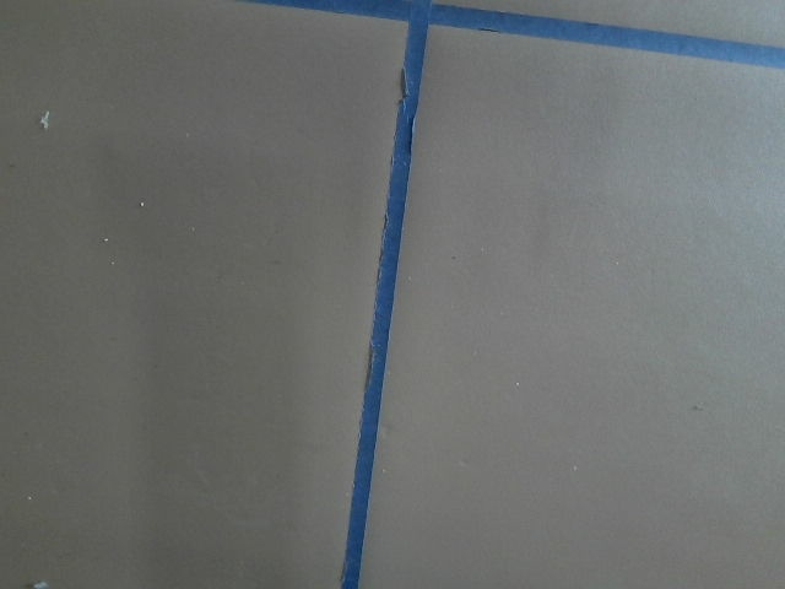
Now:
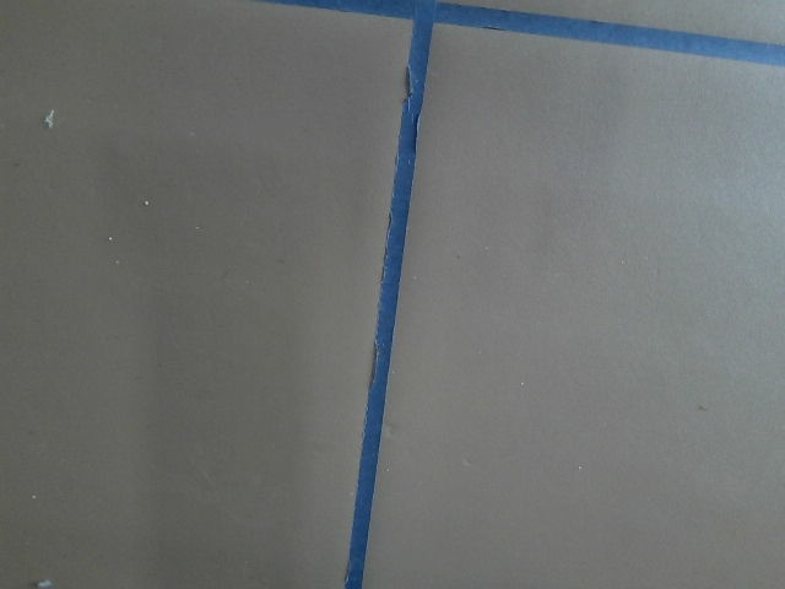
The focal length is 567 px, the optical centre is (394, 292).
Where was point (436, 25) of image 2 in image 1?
[431, 26]
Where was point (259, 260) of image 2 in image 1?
[255, 261]
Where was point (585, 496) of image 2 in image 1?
[580, 496]
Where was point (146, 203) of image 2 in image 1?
[142, 204]
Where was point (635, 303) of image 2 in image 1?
[630, 304]
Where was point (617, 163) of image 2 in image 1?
[611, 165]
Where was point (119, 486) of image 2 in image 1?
[115, 487]
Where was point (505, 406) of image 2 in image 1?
[501, 407]
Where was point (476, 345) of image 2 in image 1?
[471, 346]
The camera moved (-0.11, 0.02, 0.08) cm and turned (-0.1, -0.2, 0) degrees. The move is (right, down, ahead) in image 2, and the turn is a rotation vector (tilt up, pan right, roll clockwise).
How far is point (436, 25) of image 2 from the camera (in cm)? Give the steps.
In image 1: (431, 26)
Lens distortion: small
With the camera's turn undone = (431, 26) rotated by (0.1, 0.2, 0) degrees = (433, 25)
Disparity in x = 433 - 436 = -3 px, too small to triangulate
Depth by eye: about 28.9 cm
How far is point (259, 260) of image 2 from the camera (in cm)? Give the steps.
In image 1: (255, 261)
Lens distortion: small
With the camera's turn undone = (255, 261) rotated by (0.1, 0.2, 0) degrees = (257, 260)
Disparity in x = 257 - 259 = -2 px, too small to triangulate
Depth by eye: about 31.0 cm
